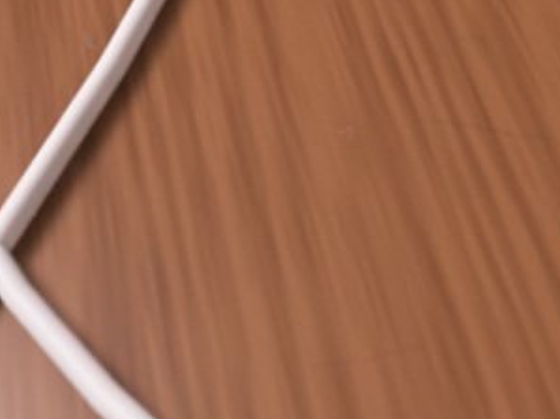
Prompt: Give me the depth of pixel (94, 236). (in centimetres)
Response: 18.7 centimeters

Prompt: Check whether the distance from the camera to pixel (489, 204) exceeds 40 centimeters.
Response: no

Prompt: How far is pixel (489, 204) from pixel (94, 236) in centimetres?
Response: 5.8 centimeters

Prompt: Depth to pixel (293, 260), please. (in centimetres)
Response: 17.7 centimeters

Prompt: What depth would a depth sensor at the camera report for pixel (412, 109) in centimetres?
Response: 18.8 centimeters

